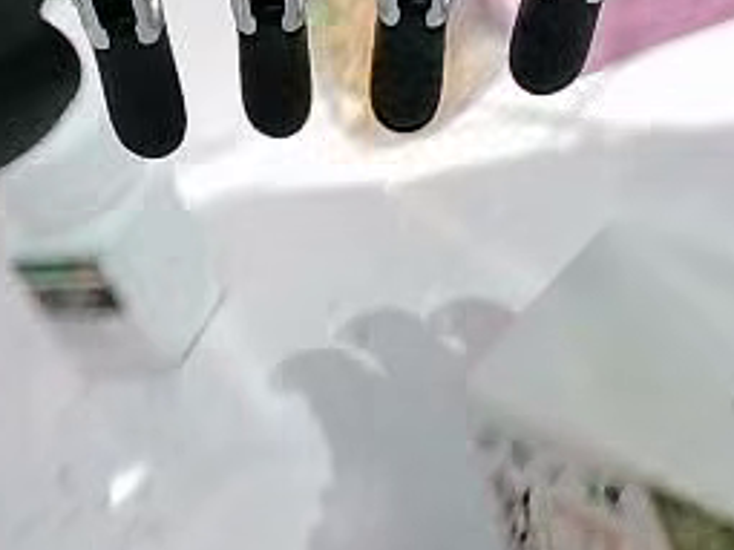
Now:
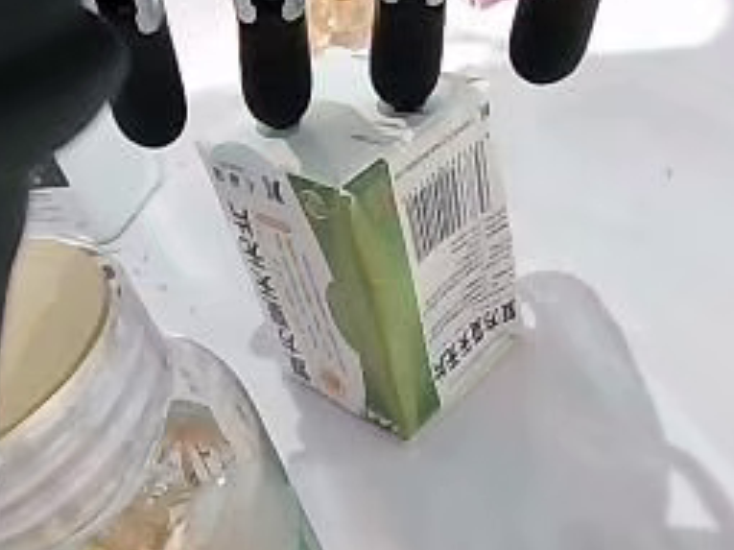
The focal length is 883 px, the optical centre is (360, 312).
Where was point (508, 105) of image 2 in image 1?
[607, 202]
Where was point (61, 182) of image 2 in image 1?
[107, 314]
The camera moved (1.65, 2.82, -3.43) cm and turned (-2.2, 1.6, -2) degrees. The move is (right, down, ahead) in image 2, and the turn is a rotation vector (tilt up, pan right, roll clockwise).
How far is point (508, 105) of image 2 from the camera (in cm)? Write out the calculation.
Match in image 1: (607, 202)
Lens distortion: small
With the camera's turn undone = (607, 202) rotated by (2.2, -1.6, 2) degrees = (586, 177)
Parallax in x = 586 − 508 = 78 px
Pixels from centre = 586 − 360 = 226 px
Depth = (focal length × move right − pixels from centre × move ahead) ÷ parallax = (883 × 1.65 − 226 × (-3.43)) ÷ 78 = (1456.95 − (-775.18)) ÷ 78 = 2232.13 ÷ 78 = 28.6 cm
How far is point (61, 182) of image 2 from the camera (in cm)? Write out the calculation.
Match in image 1: (107, 314)
Lens distortion: small
With the camera's turn undone = (107, 314) rotated by (2.2, -1.6, 2) degrees = (81, 271)
Parallax in y = 271 − 182 = 89 px
Pixels from centre = 271 − 312 = -41 px
Depth = (focal length × move down − pixels from centre × move ahead) ÷ parallax = (883 × 2.82 − (-41) × (-3.43)) ÷ 89 = (2490.06 − 140.63) ÷ 89 = 2349.43 ÷ 89 = 26.4 cm
